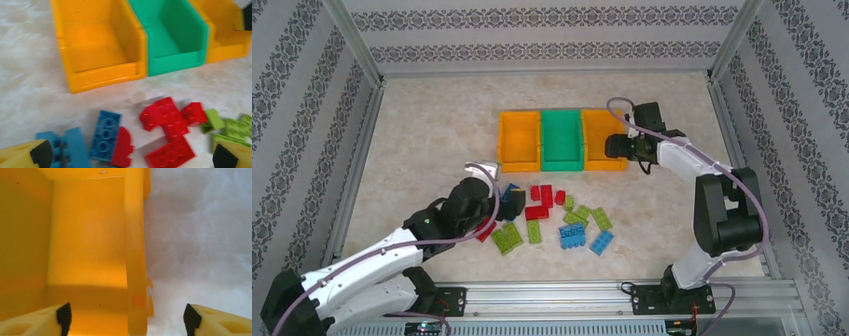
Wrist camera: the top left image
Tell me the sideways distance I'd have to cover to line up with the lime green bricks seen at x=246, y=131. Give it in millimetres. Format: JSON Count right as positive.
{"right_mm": 196}
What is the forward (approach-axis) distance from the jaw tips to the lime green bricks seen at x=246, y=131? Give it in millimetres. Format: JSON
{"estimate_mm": 150}
